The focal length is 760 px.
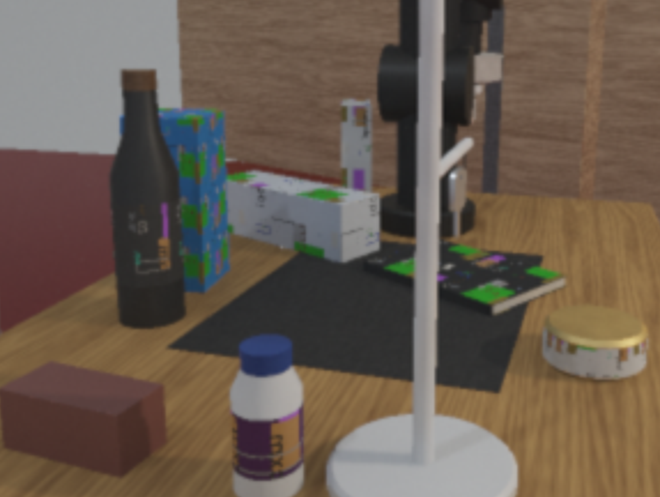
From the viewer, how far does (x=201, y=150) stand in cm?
76.9

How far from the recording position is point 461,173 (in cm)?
49.1

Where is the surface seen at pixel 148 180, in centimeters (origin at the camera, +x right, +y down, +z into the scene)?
(-15.6, -6.1, 68.2)

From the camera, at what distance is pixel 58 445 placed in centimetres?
51.4

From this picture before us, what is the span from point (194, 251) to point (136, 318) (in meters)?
0.104

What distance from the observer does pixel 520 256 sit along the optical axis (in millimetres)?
900

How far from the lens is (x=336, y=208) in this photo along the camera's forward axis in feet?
2.866

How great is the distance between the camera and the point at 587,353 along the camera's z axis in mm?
582

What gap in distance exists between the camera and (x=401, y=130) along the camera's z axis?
0.988 meters

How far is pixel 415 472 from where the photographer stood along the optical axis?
46.2 centimetres

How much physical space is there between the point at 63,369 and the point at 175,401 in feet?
0.275

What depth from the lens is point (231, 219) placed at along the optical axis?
1.011m

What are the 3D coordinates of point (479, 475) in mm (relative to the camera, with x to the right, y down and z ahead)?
(90, 134, 456)

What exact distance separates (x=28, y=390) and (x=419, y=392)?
0.253 meters

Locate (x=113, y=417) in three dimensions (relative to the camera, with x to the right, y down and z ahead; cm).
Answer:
(-12.8, 10.0, 48.6)
